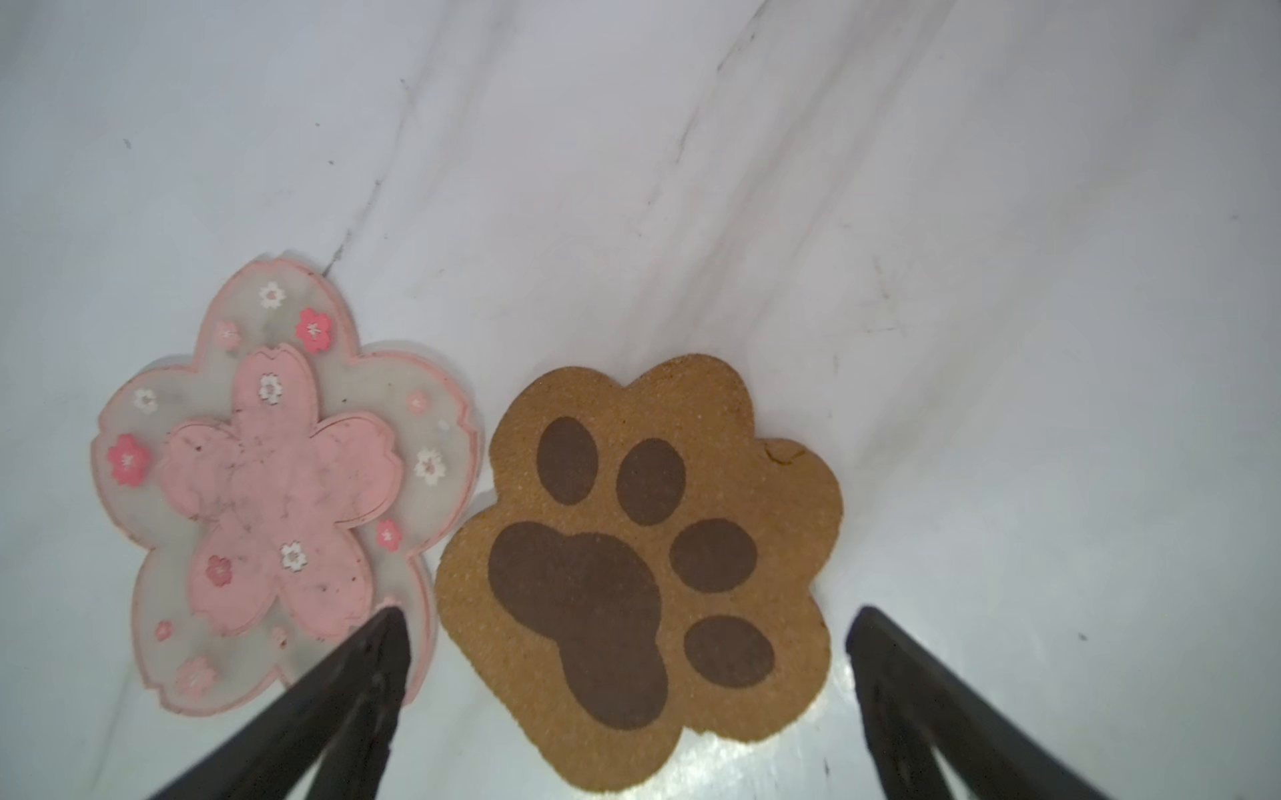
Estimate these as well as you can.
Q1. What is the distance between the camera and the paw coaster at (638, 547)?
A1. approx. 0.14m

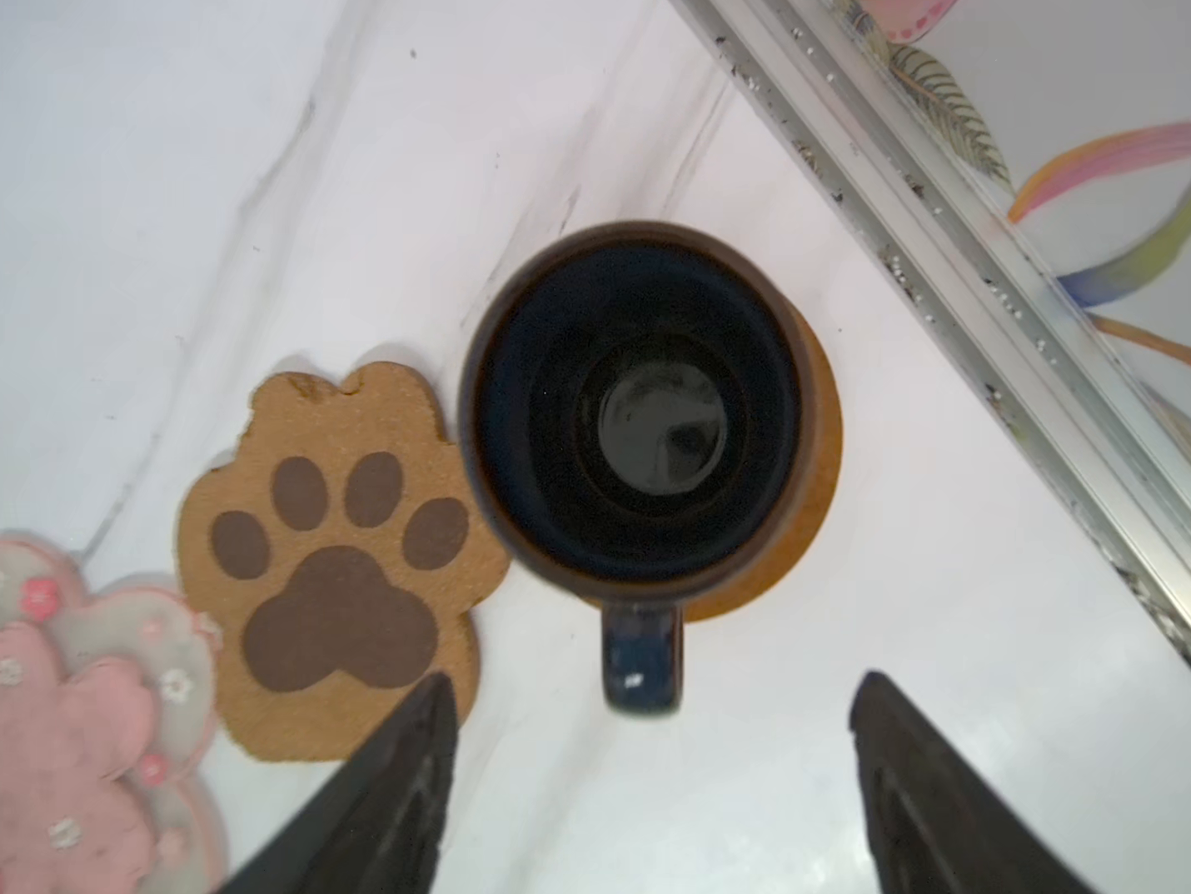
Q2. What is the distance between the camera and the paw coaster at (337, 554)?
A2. approx. 0.19m

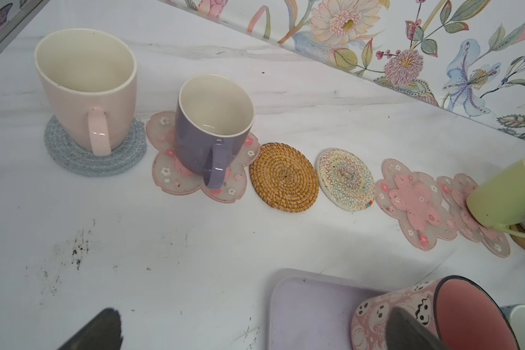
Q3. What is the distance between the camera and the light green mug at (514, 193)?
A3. approx. 0.42m

